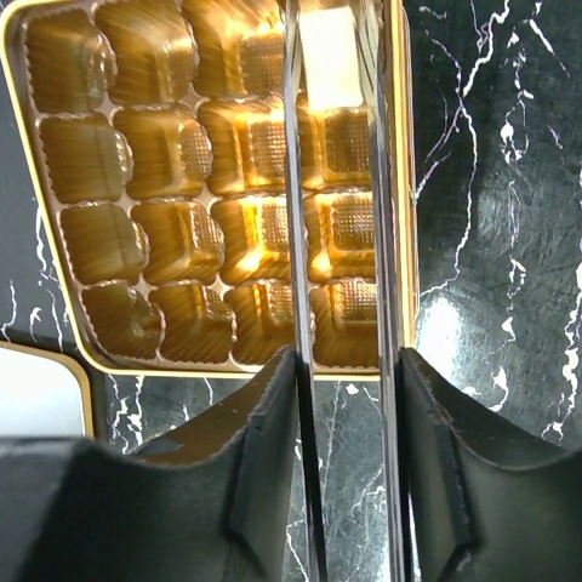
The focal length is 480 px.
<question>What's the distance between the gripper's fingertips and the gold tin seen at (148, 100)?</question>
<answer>around 17 cm</answer>
